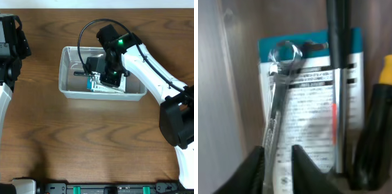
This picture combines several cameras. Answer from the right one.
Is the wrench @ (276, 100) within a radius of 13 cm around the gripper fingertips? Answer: Yes.
